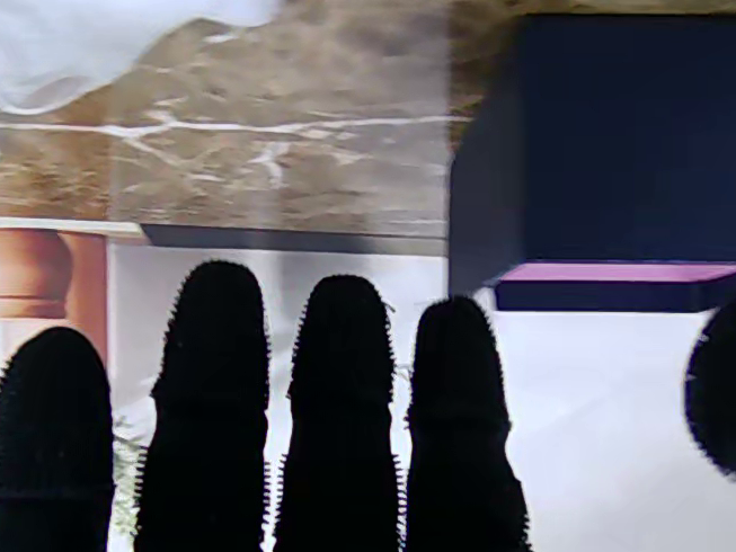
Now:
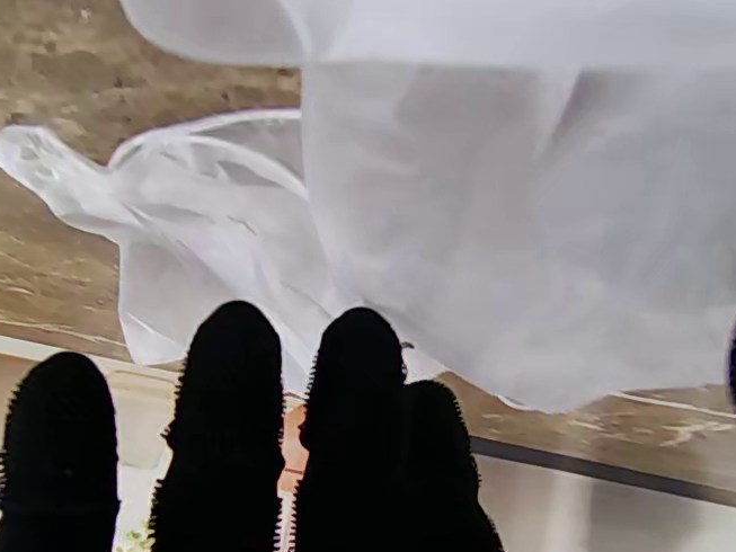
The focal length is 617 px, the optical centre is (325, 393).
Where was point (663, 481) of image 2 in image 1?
[339, 247]
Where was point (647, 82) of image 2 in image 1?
out of view
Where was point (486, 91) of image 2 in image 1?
out of view
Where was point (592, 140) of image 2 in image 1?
out of view
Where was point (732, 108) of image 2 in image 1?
out of view
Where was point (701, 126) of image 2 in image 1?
out of view
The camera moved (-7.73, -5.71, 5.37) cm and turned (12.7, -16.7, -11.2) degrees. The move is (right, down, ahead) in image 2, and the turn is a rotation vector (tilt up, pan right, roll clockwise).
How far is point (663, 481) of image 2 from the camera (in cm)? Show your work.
Same point in image 1: (339, 247)
Lens distortion: small
With the camera's turn undone = (339, 247) rotated by (-12.7, 16.7, 11.2) degrees = (538, 406)
Shift in x = 538 − 663 = -125 px
Pixels from centre = 538 − 325 = 213 px
Depth = (focal length × move right − pixels from centre × move ahead) ÷ shift = (617 × (-7.73) − 213 × 5.37) ÷ (-125) = (-4769.41 − 1143.81) ÷ (-125) = -5913.22 ÷ (-125) = 47.3 cm
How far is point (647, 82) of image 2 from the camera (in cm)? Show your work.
Same point in image 1: out of view, so can't triangulate
Depth by eye ≈ 7.8 cm
